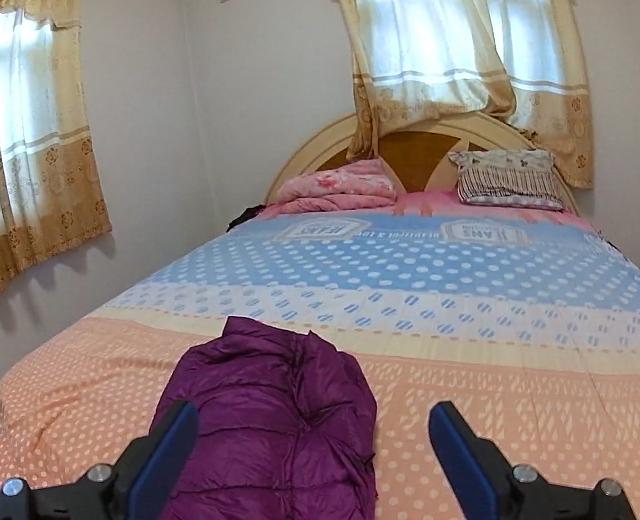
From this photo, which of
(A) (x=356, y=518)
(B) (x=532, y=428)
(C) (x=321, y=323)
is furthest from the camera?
(C) (x=321, y=323)

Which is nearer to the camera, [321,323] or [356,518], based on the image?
[356,518]

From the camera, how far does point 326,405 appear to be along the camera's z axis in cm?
30.1

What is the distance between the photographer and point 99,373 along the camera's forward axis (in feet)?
1.612

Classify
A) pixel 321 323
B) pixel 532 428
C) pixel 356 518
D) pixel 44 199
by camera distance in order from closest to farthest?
pixel 356 518, pixel 532 428, pixel 321 323, pixel 44 199

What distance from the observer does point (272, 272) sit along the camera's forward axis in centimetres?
86.5

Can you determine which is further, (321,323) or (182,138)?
(182,138)

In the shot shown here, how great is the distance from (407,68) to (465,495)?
1960mm

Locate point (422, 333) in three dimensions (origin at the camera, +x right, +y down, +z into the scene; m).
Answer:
(0.171, 0.118, 0.533)

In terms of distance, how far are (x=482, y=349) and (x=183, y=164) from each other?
2221 millimetres

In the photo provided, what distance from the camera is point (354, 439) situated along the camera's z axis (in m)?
0.255

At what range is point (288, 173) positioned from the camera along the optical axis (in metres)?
2.127

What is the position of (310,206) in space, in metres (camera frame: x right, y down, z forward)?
(-0.042, -0.250, 1.557)

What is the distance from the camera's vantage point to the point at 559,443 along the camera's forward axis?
26.9 centimetres

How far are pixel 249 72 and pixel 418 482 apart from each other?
2.370 meters

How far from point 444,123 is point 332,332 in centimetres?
156.5

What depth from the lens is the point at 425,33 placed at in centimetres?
150.1

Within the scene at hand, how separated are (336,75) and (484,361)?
6.182 feet

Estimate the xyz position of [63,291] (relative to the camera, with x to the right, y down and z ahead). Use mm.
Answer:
(-1281, 102, 1342)

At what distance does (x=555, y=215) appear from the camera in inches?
49.70

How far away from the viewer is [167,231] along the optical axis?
206.1 cm

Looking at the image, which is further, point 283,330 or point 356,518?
point 283,330

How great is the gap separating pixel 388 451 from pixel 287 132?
205.8cm
